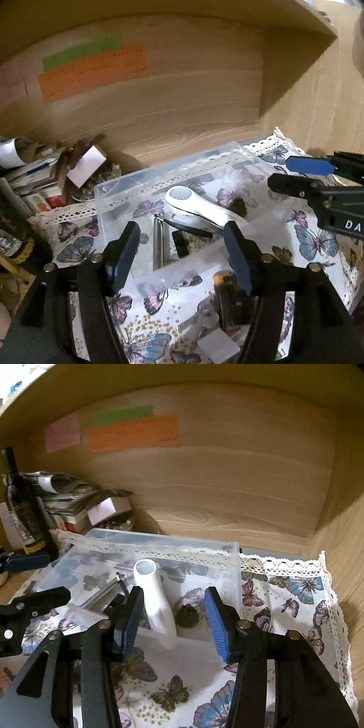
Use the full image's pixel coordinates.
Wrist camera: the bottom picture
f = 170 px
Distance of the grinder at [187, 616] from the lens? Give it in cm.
about 21.9 cm
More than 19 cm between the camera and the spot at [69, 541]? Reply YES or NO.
YES
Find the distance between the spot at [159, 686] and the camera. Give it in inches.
about 5.8 in
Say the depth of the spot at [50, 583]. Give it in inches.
about 7.6 in
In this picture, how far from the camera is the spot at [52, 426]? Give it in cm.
about 27.3 cm
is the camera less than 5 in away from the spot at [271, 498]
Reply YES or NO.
NO
